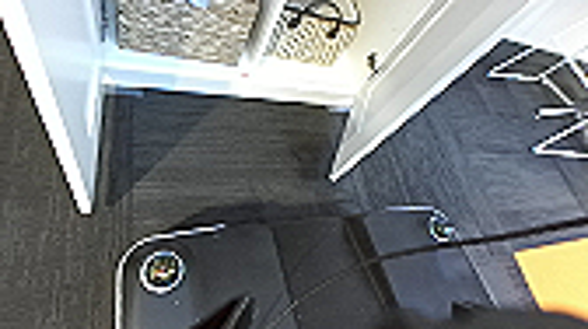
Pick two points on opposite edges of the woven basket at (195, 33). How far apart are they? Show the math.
Physical span ≈ 30.1 cm
Edge pixels: (120, 33), (246, 33)
Span in pixels = 246 − 120 = 126 px
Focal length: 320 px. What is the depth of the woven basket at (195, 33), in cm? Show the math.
Depth = focal length × physical span / span in pixels = 320 × 30.1 / 126 = 76.4 cm
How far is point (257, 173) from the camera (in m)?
0.89
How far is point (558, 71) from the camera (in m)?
2.10
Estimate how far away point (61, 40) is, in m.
0.37
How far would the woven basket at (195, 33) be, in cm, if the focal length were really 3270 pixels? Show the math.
Depth = focal length × physical span / span in pixels = 3270 × 30.1 / 126 = 781.2 cm
